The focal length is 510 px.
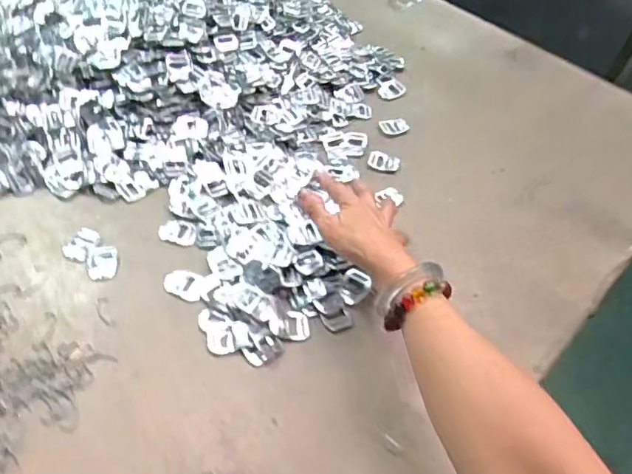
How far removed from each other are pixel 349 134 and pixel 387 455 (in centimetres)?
40.3

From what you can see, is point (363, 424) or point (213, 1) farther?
point (213, 1)

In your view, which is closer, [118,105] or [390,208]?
[390,208]

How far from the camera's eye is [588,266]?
1.869 ft

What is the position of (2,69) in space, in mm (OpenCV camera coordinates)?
(-393, -210, 641)

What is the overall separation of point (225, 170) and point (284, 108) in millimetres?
132

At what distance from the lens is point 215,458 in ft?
1.403

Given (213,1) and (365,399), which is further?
(213,1)

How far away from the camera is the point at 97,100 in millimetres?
635

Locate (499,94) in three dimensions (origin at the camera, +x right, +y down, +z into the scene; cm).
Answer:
(27.8, -21.7, 77.6)

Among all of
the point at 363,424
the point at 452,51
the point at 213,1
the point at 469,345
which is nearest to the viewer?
the point at 469,345

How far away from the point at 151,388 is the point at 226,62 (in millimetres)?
426

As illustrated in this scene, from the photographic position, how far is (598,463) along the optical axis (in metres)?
0.286

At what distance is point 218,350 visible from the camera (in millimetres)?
486

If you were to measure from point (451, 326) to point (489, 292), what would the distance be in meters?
0.199

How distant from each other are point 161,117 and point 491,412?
516mm

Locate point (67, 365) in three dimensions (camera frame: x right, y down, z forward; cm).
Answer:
(-22.8, 11.8, 46.9)

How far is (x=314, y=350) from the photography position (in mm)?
498

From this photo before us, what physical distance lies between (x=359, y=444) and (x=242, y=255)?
0.733ft

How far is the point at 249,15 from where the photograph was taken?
2.381 ft

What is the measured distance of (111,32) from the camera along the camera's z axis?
2.130 feet

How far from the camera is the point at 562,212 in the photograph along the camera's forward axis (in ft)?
1.970

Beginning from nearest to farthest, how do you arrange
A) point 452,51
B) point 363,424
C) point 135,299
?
point 363,424
point 135,299
point 452,51
